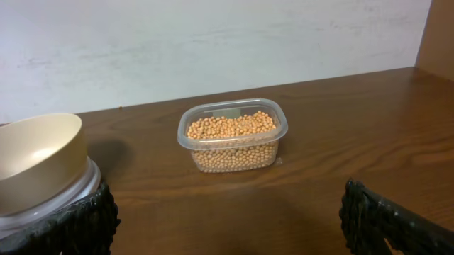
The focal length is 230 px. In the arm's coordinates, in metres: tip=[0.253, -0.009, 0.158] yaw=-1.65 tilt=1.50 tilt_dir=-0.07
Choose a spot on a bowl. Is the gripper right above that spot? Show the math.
Bowl: at (43, 146)
Spot straight below the gripper: below the image
Error right in the image: about -0.313 m
Error up in the image: about 0.244 m
Image right, in the arm's axes = (cos(yaw), sin(yaw)) = (cos(-1.65), sin(-1.65)) = (-0.079, -0.997)
Image up, in the arm's axes = (-sin(yaw), cos(yaw)) = (0.997, -0.079)
Move = error right * image right + error up * image up = -0.313 * (-0.079, -0.997) + 0.244 * (0.997, -0.079) = (0.268, 0.293) m
Target = tip + move = (0.253, -0.009) + (0.268, 0.293) = (0.521, 0.284) m
Distance to move = sqrt(0.268^2 + 0.293^2) = 0.397 m
Lined up (within 0.02 m)? 0.397 >= 0.02, so no
